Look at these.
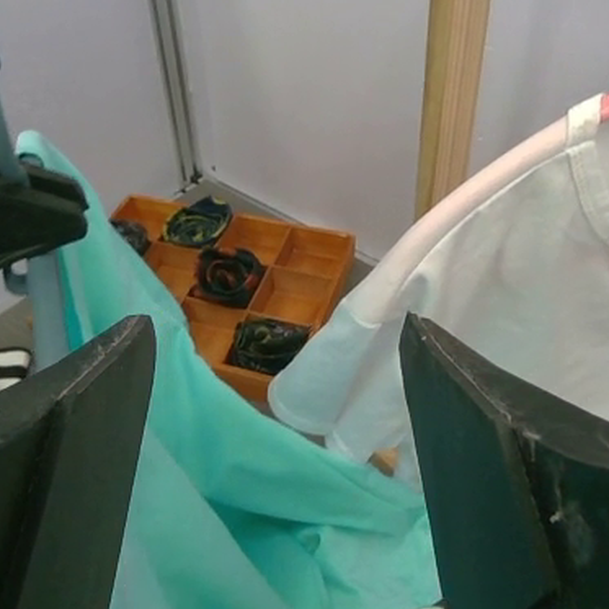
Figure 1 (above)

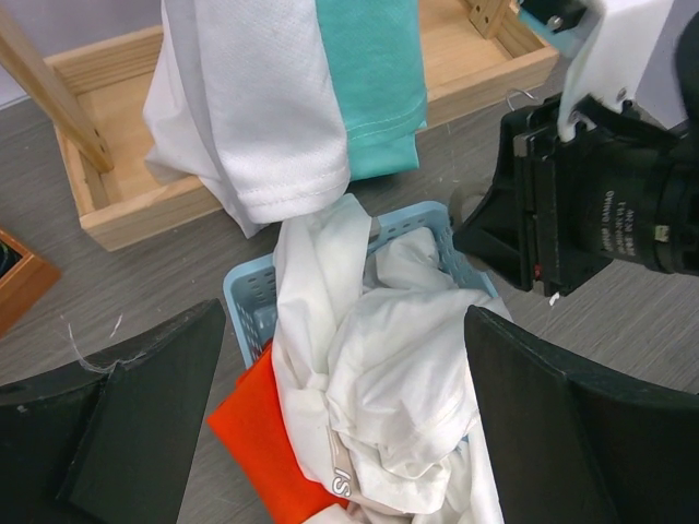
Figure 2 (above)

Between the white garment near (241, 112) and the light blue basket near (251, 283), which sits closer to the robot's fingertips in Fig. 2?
white garment
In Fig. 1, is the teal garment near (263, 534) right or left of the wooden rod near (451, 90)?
left
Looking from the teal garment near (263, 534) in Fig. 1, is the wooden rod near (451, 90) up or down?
up
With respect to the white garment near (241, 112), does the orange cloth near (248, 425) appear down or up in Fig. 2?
down
